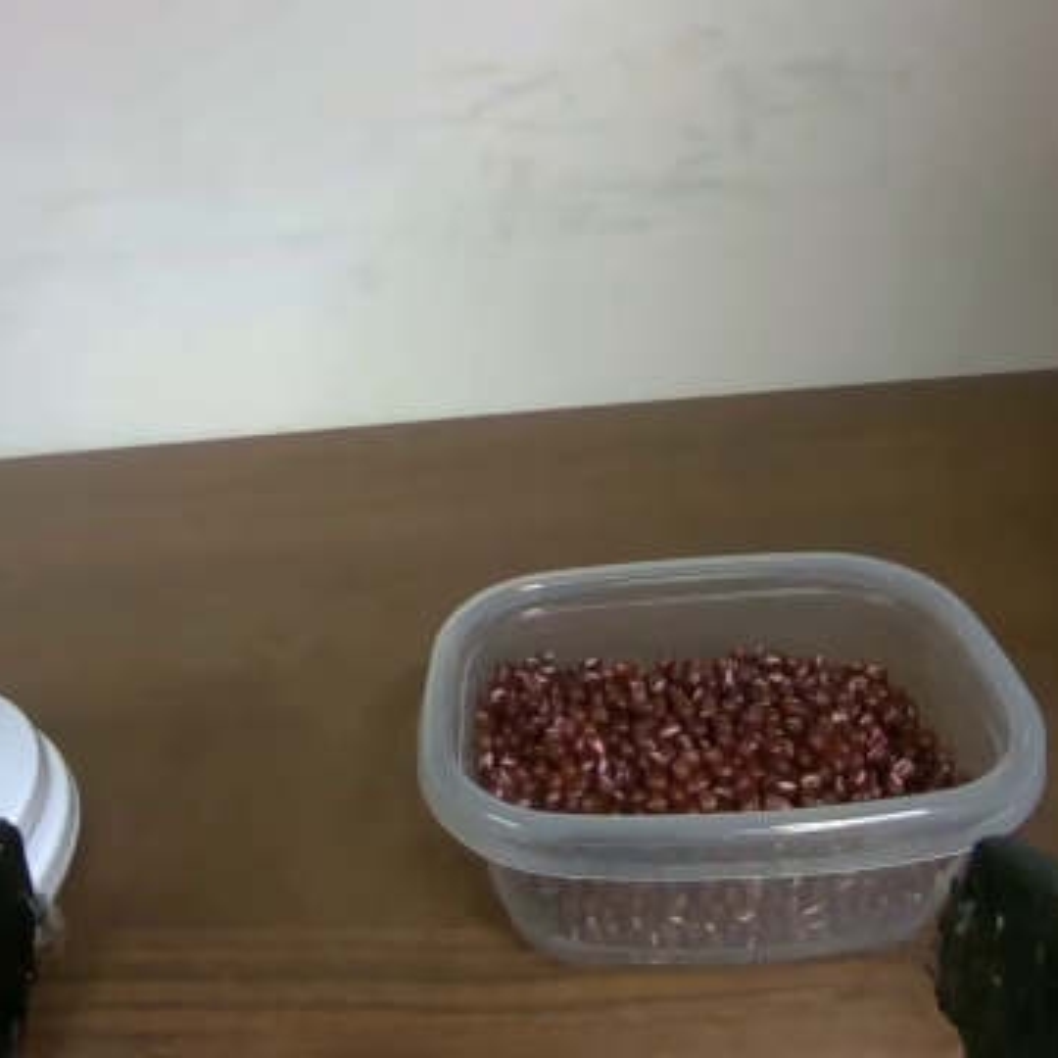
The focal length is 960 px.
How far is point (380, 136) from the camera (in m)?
0.542
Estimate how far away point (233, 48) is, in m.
0.520
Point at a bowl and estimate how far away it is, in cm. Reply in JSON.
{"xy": [736, 886], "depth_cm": 23.5}
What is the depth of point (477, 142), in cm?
54.4
